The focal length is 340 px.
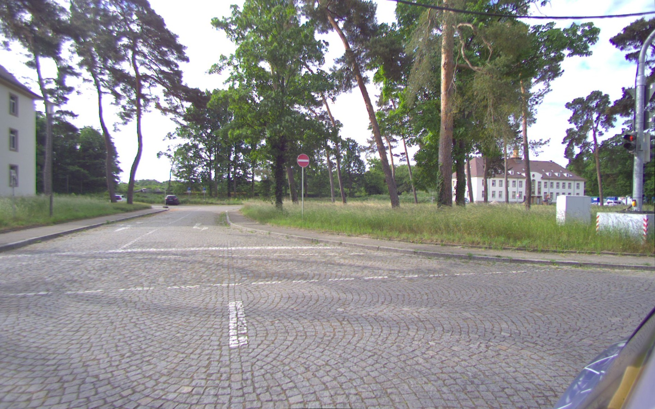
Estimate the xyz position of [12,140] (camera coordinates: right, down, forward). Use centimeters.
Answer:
(-3213, -595, 3501)

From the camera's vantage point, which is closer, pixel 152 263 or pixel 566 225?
pixel 152 263

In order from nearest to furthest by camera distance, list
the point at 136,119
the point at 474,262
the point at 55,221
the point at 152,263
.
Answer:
1. the point at 152,263
2. the point at 474,262
3. the point at 55,221
4. the point at 136,119

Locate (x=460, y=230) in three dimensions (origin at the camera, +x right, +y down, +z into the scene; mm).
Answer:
(4611, 963, 11413)

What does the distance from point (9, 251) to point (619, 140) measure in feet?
333

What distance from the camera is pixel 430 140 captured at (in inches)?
1029

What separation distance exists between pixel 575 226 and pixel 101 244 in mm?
14771

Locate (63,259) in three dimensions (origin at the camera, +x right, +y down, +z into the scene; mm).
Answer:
(-6069, 1323, 7915)

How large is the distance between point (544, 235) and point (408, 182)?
46.3 feet

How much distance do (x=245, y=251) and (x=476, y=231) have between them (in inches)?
289

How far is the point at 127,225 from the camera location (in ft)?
53.8

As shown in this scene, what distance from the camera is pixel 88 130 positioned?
7499 cm

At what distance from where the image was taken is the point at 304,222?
15.2m

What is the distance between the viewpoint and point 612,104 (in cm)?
2345

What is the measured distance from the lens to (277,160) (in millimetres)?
20654

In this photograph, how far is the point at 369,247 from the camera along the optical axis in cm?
1078

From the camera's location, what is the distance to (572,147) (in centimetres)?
6272

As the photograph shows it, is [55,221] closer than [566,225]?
No

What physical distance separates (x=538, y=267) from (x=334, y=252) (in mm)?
5035

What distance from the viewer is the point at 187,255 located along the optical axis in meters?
8.48

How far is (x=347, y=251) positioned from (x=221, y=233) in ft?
20.4

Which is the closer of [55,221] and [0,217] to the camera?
[0,217]

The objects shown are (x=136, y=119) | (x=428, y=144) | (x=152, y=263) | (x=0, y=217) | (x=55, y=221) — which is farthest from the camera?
(x=136, y=119)
